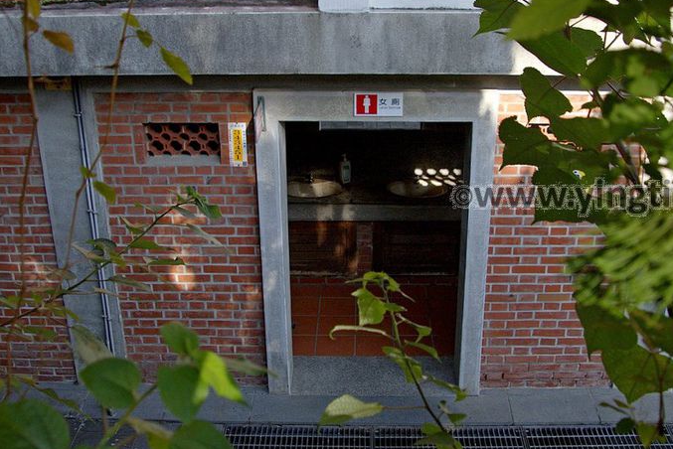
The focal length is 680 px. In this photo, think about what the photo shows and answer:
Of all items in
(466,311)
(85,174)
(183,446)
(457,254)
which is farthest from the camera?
(457,254)

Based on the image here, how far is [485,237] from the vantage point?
5094mm

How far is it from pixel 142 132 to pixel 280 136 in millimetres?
1009

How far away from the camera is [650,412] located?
16.3 ft

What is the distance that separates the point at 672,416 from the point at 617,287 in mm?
5138

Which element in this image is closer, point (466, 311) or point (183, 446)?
point (183, 446)

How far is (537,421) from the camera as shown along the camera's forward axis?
17.5 ft

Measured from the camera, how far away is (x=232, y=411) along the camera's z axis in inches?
218

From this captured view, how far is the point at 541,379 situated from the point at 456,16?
120 inches

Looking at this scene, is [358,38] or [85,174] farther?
[358,38]

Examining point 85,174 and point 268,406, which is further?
point 268,406

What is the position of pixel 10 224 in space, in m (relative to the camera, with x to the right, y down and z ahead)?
(-2.49, 0.00, 5.34)

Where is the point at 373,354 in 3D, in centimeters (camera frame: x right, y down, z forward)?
(33, 116, 618)

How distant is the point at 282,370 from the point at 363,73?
101 inches

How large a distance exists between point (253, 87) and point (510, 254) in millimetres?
2283

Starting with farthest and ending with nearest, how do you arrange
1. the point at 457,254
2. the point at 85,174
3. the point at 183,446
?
the point at 457,254 → the point at 85,174 → the point at 183,446

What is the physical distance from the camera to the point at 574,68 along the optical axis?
1039mm

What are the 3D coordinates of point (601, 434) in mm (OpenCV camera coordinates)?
(2015, 1592, 5173)

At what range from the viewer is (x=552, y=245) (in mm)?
5103

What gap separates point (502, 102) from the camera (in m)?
4.73

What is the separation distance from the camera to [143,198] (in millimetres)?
5159

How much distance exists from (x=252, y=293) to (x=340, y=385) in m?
1.14

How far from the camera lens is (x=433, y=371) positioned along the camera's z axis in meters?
5.89
